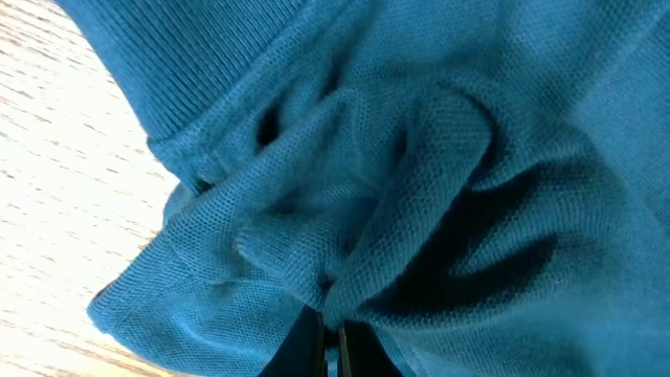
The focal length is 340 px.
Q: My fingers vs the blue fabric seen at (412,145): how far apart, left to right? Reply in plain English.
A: The off-center distance of the blue fabric seen at (412,145) from the gripper centerline is 2.3 centimetres right.
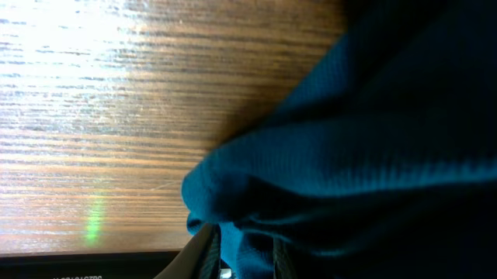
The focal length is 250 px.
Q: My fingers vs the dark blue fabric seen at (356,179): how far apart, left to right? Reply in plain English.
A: The off-center distance of the dark blue fabric seen at (356,179) from the gripper centerline is 3.0 centimetres right.
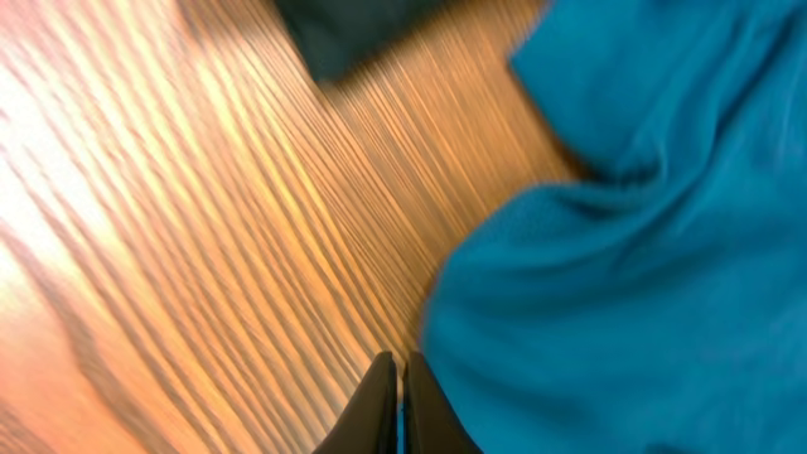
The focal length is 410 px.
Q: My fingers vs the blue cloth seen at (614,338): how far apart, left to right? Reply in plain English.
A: The off-center distance of the blue cloth seen at (614,338) from the gripper centerline is 11.8 centimetres right.
